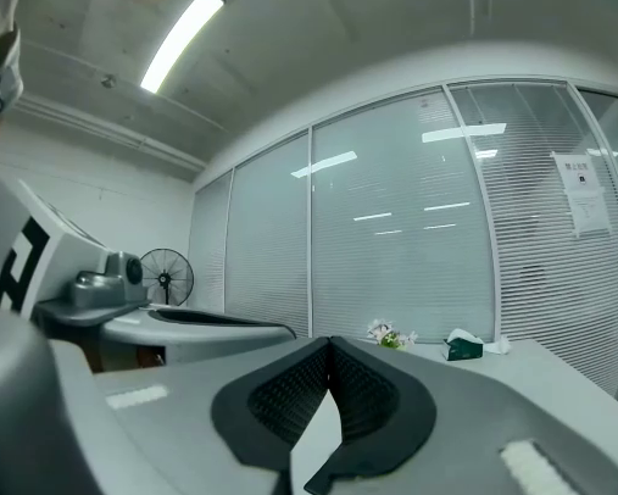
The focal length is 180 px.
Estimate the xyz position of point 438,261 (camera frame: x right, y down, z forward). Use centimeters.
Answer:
(64.4, 7.2, 79.1)

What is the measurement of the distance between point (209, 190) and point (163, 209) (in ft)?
2.610

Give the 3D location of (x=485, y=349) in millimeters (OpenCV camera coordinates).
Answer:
(747, 448, 522)

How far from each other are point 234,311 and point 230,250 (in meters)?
0.594

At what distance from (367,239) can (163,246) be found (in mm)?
2708

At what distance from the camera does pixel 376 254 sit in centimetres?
98.6

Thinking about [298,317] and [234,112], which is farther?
[234,112]

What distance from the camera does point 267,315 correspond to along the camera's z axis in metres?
1.419

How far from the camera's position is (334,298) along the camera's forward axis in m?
1.101

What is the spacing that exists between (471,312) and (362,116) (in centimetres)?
142.1

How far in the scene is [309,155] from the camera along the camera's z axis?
1.366 meters

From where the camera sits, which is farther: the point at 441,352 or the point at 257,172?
the point at 257,172

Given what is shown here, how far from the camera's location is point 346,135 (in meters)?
1.195

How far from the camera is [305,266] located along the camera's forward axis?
125.3 centimetres

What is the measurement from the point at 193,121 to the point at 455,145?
328.0 centimetres

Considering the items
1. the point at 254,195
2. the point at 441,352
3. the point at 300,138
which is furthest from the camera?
the point at 254,195

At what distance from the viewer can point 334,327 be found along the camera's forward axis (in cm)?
107.6

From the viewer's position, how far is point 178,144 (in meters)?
2.391

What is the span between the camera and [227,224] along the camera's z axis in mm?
1902

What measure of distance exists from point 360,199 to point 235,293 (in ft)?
4.537

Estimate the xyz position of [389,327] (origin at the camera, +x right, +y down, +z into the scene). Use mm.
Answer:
(321, 327, 669)

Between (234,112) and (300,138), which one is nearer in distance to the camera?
(300,138)

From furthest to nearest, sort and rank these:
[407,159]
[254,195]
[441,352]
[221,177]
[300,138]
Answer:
1. [221,177]
2. [254,195]
3. [300,138]
4. [407,159]
5. [441,352]
